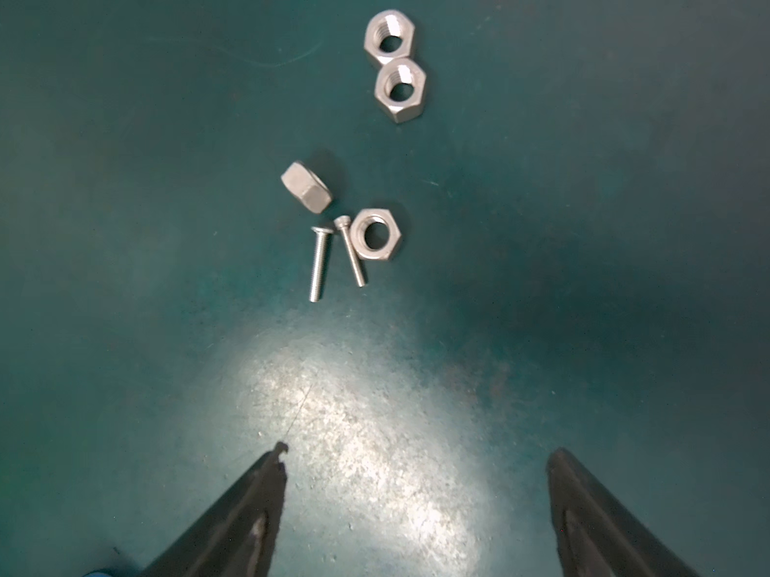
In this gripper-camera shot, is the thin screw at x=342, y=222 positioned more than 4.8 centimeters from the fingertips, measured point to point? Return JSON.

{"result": true}

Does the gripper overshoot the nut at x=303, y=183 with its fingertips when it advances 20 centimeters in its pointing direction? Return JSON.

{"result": true}

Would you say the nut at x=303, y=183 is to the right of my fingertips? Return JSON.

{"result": false}

